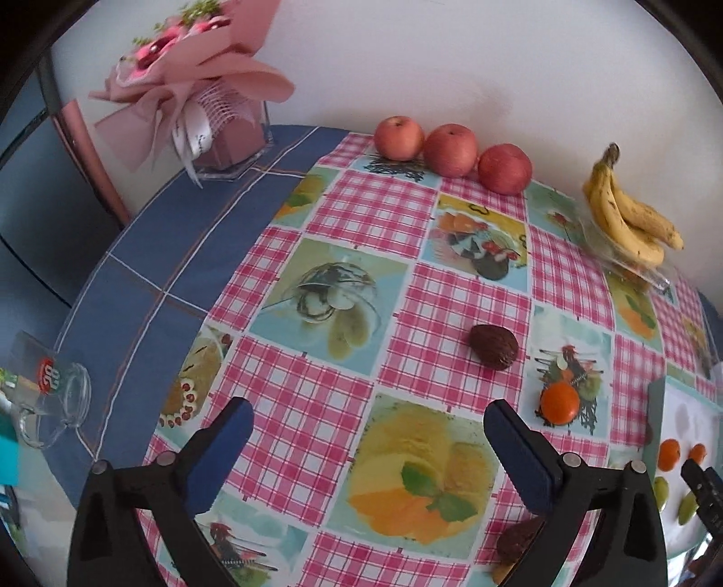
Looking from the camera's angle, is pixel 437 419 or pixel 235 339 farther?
pixel 235 339

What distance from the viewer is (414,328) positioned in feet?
0.774

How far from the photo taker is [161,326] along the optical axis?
0.775ft

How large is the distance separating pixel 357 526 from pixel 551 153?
528mm

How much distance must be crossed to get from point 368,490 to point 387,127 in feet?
1.365

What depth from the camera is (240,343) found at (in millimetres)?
229

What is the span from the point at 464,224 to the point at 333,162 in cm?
20.2

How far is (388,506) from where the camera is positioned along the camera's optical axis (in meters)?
0.171

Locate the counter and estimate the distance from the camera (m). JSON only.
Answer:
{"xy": [343, 212], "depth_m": 0.296}

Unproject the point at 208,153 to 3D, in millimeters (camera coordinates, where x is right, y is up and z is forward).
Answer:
(-230, 239, 304)

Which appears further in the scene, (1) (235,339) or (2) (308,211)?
(2) (308,211)

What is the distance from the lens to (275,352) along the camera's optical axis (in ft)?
0.741

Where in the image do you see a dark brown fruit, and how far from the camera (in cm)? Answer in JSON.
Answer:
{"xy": [493, 347], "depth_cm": 20.1}

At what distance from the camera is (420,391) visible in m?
0.211

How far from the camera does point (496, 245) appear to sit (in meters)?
0.275

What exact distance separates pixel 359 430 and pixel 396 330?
0.088 metres

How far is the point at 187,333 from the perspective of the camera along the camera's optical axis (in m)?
0.233

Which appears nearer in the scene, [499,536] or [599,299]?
[499,536]

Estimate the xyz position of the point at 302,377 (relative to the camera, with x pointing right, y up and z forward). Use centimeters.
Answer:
(-5.2, -4.8, 21.6)
